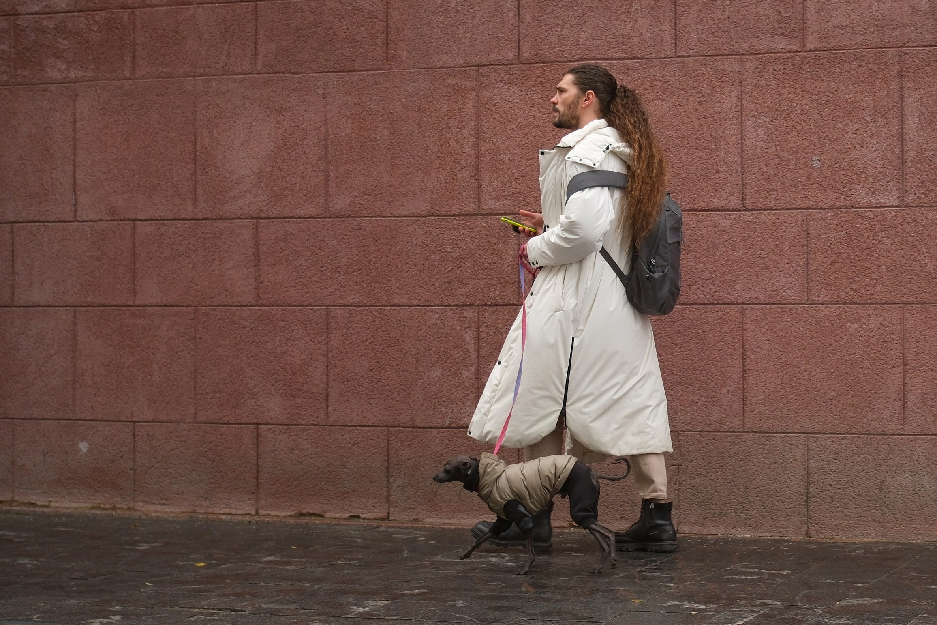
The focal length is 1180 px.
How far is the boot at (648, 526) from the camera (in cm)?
440.0
